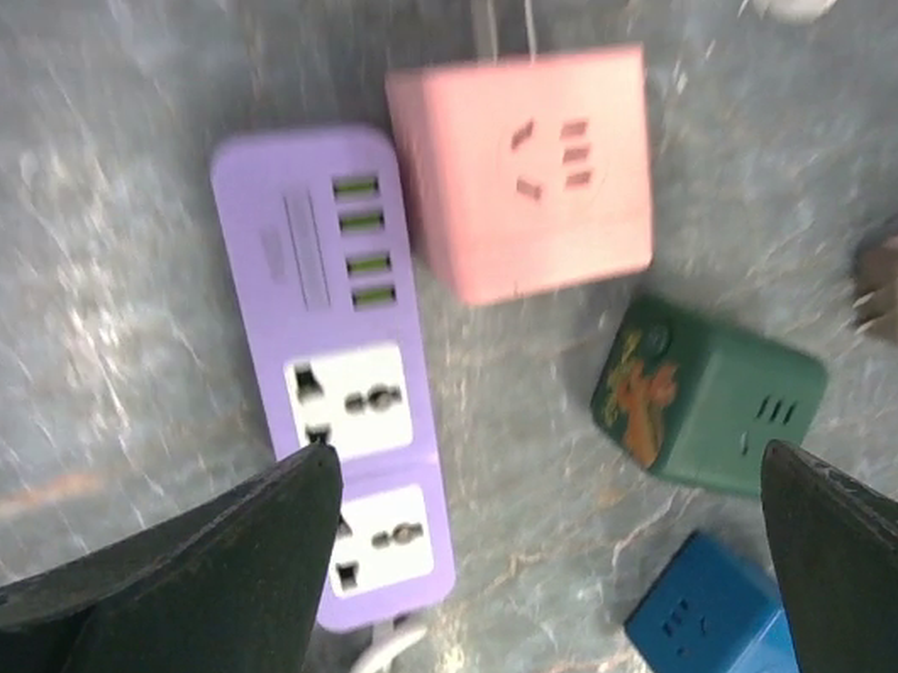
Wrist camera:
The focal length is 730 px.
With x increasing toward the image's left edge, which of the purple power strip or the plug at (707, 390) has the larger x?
the purple power strip
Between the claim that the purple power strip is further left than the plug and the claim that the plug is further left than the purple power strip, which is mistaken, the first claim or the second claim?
the second claim
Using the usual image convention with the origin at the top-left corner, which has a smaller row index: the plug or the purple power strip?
the purple power strip
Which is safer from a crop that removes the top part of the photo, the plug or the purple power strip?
the plug
